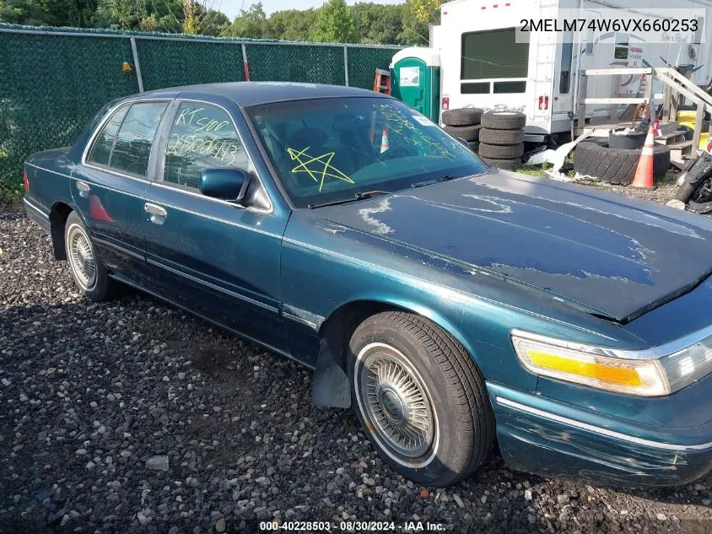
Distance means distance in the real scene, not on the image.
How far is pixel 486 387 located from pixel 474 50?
9546mm

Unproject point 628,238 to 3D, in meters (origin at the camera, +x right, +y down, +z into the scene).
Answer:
(1.21, -0.13, 2.52)

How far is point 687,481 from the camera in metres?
1.93

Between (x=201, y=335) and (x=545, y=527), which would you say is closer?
(x=545, y=527)

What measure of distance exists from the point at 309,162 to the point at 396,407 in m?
1.34

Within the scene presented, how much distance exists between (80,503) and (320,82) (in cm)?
1051

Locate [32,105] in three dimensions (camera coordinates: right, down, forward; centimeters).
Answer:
(-442, -220, 778)

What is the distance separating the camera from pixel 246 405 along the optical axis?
3.14m

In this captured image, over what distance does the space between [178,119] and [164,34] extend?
6541 millimetres

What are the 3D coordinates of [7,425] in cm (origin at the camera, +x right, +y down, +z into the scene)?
(-182, 83, 297)

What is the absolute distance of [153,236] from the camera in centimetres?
352

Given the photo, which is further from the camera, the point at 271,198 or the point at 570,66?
the point at 570,66

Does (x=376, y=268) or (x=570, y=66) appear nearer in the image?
(x=376, y=268)

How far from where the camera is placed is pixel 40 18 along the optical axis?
2290cm

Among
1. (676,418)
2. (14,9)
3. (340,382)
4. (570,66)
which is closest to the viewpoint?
(676,418)

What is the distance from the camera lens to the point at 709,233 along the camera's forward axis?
2.67 metres

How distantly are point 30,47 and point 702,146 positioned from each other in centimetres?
1059

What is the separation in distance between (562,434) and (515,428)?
168mm

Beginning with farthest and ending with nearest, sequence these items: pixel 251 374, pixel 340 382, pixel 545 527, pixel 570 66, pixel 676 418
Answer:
pixel 570 66 → pixel 251 374 → pixel 340 382 → pixel 545 527 → pixel 676 418

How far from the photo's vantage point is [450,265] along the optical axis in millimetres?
2228

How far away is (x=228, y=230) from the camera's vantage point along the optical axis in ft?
9.79

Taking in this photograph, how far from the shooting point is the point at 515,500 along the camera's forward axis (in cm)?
236

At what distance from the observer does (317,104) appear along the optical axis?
3350 mm
